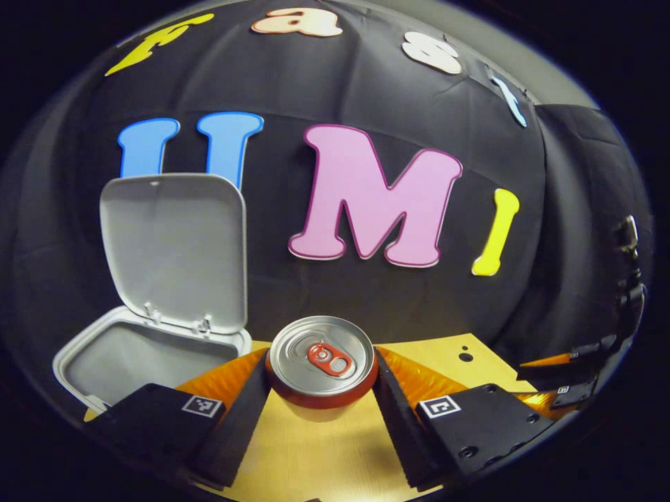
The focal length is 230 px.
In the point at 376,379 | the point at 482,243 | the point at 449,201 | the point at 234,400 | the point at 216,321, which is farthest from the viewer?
the point at 482,243

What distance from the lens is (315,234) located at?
440 mm

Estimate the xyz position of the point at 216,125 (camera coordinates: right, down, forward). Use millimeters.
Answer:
(-223, -281, 323)

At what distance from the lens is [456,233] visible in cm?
48.6

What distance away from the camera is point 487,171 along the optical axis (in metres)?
0.443

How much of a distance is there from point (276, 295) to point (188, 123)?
1.572 ft

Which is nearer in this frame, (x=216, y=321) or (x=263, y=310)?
(x=216, y=321)

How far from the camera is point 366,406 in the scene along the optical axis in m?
0.381

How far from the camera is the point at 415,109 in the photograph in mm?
376

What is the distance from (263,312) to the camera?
1.663 feet

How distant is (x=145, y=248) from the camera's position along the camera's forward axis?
18.3 centimetres

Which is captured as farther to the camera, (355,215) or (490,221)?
(490,221)

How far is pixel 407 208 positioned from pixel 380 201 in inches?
2.49

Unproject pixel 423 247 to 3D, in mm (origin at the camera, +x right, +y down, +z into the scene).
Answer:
(203, -11, 482)

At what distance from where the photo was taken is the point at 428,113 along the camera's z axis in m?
0.380

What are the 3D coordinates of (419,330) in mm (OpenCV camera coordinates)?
(263, 274, 610)

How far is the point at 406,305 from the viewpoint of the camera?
0.553m

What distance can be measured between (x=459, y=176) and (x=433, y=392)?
20.15 inches

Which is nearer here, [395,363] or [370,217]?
[395,363]

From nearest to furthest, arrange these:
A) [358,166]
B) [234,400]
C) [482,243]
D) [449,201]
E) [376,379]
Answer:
[234,400] < [376,379] < [358,166] < [449,201] < [482,243]

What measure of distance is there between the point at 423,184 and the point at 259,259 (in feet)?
1.275

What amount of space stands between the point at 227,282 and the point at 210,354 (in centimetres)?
13.2

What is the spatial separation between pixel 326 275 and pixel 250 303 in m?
0.197
